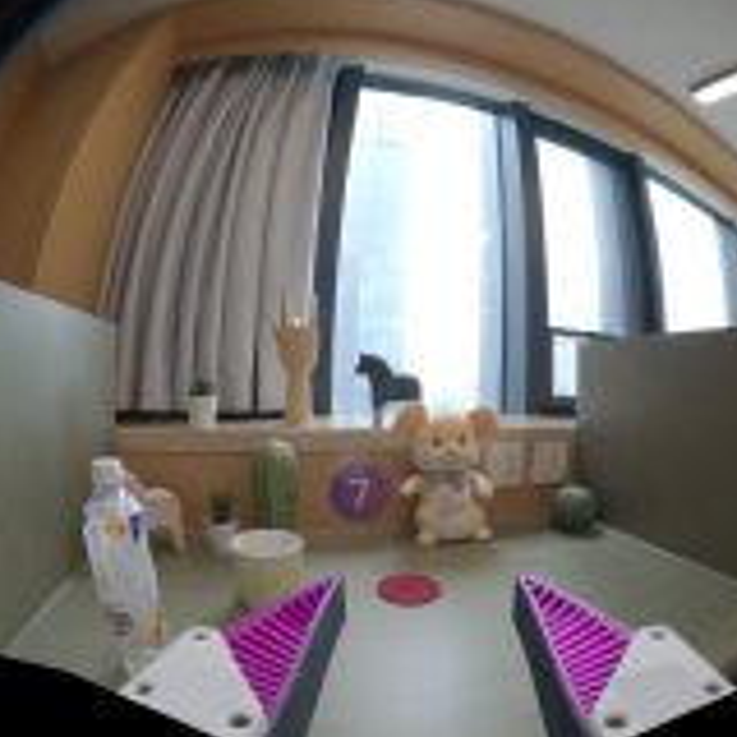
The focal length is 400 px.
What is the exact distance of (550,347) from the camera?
4.683 feet

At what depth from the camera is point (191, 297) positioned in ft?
3.186

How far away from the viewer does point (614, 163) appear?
1640 millimetres

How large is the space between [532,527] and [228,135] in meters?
1.364

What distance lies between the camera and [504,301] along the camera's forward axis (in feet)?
5.052

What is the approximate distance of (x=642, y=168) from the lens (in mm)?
1579

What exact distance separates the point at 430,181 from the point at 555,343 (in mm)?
818

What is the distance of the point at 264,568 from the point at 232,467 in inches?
12.76

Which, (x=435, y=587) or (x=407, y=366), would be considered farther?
(x=407, y=366)

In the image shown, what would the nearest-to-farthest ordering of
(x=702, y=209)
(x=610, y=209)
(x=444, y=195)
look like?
1. (x=444, y=195)
2. (x=610, y=209)
3. (x=702, y=209)

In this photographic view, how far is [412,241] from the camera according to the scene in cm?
146.1

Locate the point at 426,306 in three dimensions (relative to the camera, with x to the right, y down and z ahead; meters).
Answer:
(0.206, -0.232, 1.464)

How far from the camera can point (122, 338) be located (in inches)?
35.17

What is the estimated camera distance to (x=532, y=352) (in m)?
1.404

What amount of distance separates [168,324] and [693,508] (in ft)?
3.944

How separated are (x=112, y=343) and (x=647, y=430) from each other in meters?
1.027

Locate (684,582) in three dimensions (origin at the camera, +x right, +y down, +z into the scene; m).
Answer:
(0.462, 0.307, 0.393)

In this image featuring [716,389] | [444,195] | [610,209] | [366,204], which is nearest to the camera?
[716,389]

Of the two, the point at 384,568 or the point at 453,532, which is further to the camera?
the point at 453,532

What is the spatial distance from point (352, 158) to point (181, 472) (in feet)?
4.130

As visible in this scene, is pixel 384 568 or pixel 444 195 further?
pixel 444 195

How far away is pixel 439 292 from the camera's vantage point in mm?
1483

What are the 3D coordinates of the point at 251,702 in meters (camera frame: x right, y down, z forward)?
(-0.029, 0.069, 0.061)
